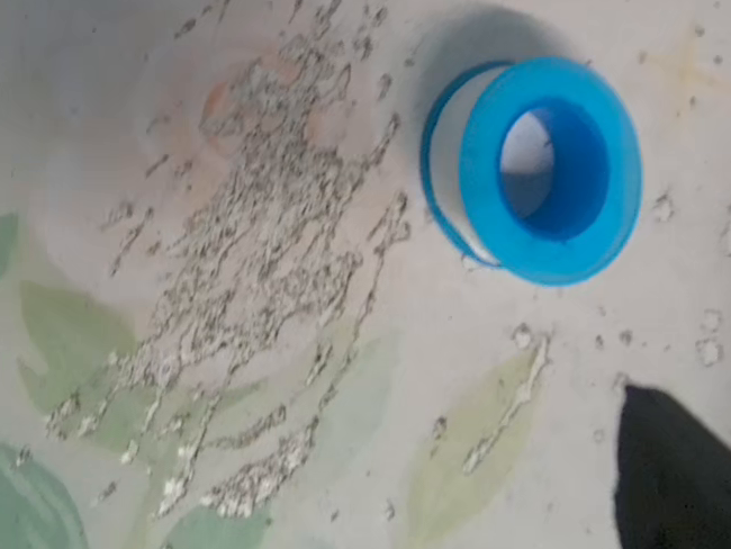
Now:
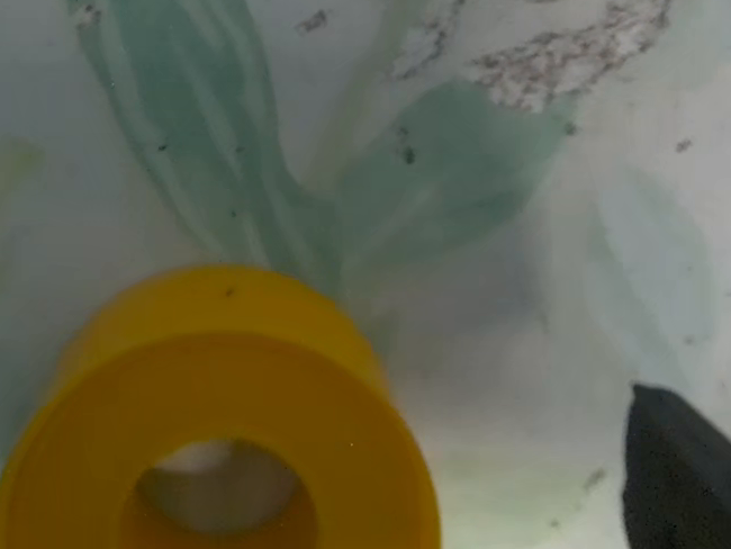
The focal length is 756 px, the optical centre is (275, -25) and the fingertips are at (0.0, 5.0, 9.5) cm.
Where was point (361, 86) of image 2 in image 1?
[141, 524]
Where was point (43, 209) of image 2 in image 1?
out of view
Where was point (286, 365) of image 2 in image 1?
out of view
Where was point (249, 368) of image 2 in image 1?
out of view
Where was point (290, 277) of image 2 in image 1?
out of view
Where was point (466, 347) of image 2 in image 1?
out of view
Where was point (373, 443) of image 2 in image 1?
out of view
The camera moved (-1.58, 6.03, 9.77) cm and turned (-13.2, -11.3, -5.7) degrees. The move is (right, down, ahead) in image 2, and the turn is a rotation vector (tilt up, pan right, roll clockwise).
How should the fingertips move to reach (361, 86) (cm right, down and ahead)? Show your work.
Match in image 1: (141, 524)
Lens distortion: small, but non-square pixels can throw off triangulation
Depth by eye ≈ 10.6 cm
Right of the camera ≈ 1.2 cm
Down from the camera ≈ 1.4 cm
From the fingertips = (right, down, depth) - fingertips = (1.2, 1.4, 10.6) - (0.0, 5.0, 9.5) = (1.2, -3.6, 1.1) cm
Is that point where the fingertips would close? no
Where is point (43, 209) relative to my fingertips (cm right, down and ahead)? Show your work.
Match in image 1: out of view, so can't triangulate
Depth by eye ≈ 10.4 cm
Right of the camera ≈ -3.2 cm
Down from the camera ≈ 3.0 cm
From the fingertips = (right, down, depth) - fingertips = (-3.2, 3.0, 10.4) - (0.0, 5.0, 9.5) = (-3.2, -2.0, 0.9) cm
Is that point where the fingertips would close? no
